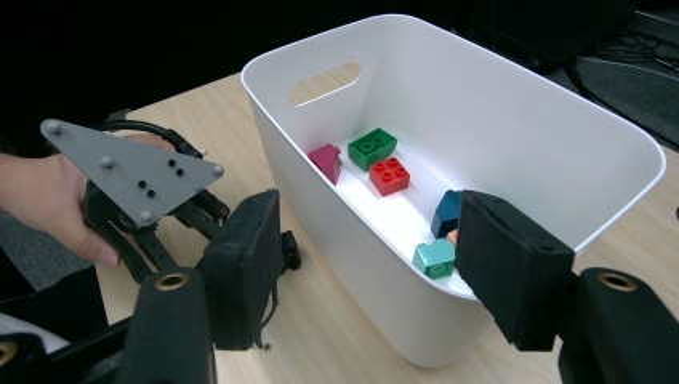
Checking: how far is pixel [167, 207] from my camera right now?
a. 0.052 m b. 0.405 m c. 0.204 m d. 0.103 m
c
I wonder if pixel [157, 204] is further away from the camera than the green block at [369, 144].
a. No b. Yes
a
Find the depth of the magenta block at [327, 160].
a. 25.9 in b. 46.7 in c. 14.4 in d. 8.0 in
c
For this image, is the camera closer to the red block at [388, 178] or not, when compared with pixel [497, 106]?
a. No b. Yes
a
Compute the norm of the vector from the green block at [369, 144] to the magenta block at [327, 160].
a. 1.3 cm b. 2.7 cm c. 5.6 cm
c
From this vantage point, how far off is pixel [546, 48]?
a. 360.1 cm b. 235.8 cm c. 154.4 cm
c
